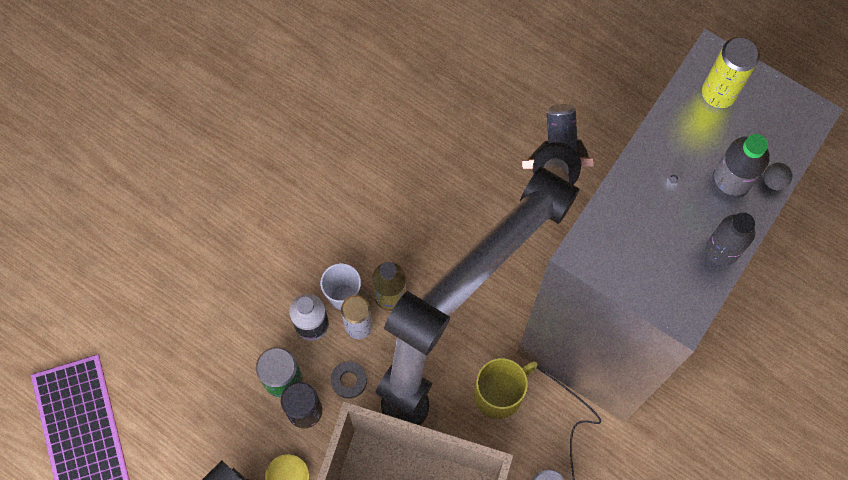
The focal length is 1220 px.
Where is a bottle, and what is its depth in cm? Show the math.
Location: (741, 166)
Opposite edges: (725, 153), (757, 177)
Size in pixels = √((757 − 725)² + (177 − 153)²) = 40 px
Physical size ≈ 5.4 cm
Distance = focal length × physical size ÷ size in pixels = 1220 × 5.4 ÷ 40 = 164.7 cm
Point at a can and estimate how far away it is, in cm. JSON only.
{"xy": [357, 317], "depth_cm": 220.5}
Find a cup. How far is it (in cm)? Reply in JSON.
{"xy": [340, 283], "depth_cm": 234.9}
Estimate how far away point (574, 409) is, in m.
2.291
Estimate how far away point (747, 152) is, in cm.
164.8
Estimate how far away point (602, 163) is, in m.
2.441
